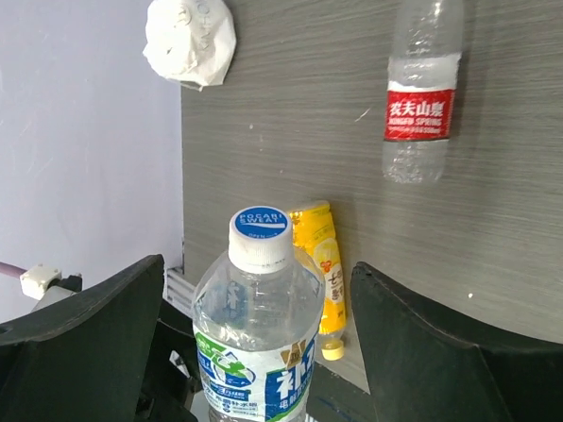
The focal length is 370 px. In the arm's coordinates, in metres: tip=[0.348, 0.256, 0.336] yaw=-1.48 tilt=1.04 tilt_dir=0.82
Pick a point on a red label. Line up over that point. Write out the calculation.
Red label: at (418, 116)
Spot straight below the gripper: (503, 202)
Offset right in the picture: about -0.061 m
Offset up in the picture: about 0.080 m
Picture right, in the arm's axes = (cos(yaw), sin(yaw)) = (cos(-1.48), sin(-1.48)) = (0.091, -0.996)
Picture up, in the arm's axes = (-sin(yaw), cos(yaw)) = (0.996, 0.091)
Move = offset right * picture right + offset up * picture up = -0.061 * (0.091, -0.996) + 0.080 * (0.996, 0.091) = (0.074, 0.068) m
Goal = tip + move = (0.348, 0.256) + (0.074, 0.068) = (0.422, 0.324) m
Distance to move = sqrt(0.074^2 + 0.068^2) = 0.100 m
Lined up already (within 0.02 m)? 0.100 >= 0.02, so no
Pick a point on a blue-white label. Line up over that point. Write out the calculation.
Blue-white label: at (262, 223)
Spot straight below the gripper: (503, 202)
Offset right in the picture: about -0.021 m
Offset up in the picture: about 0.011 m (measured in the arm's xy plane; from this camera angle, the point appears below the landing spot)
Picture right, in the arm's axes = (cos(yaw), sin(yaw)) = (cos(-1.48), sin(-1.48)) = (0.091, -0.996)
Picture up, in the arm's axes = (-sin(yaw), cos(yaw)) = (0.996, 0.091)
Move = offset right * picture right + offset up * picture up = -0.021 * (0.091, -0.996) + 0.011 * (0.996, 0.091) = (0.009, 0.022) m
Goal = tip + move = (0.348, 0.256) + (0.009, 0.022) = (0.357, 0.278) m
Distance to move = sqrt(0.009^2 + 0.022^2) = 0.024 m
Lined up already (within 0.02 m)? 0.024 >= 0.02, so no
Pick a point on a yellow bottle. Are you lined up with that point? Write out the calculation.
Yellow bottle: at (312, 220)
Spot straight below the gripper: (503, 202)
Offset right in the picture: about -0.192 m
Offset up in the picture: about -0.038 m
Picture right, in the arm's axes = (cos(yaw), sin(yaw)) = (cos(-1.48), sin(-1.48)) = (0.091, -0.996)
Picture up, in the arm's axes = (-sin(yaw), cos(yaw)) = (0.996, 0.091)
Move = offset right * picture right + offset up * picture up = -0.192 * (0.091, -0.996) + (-0.038) * (0.996, 0.091) = (-0.055, 0.188) m
Goal = tip + move = (0.348, 0.256) + (-0.055, 0.188) = (0.293, 0.444) m
Distance to move = sqrt((-0.055)^2 + 0.188^2) = 0.196 m
Lined up (within 0.02 m)? 0.196 >= 0.02, so no
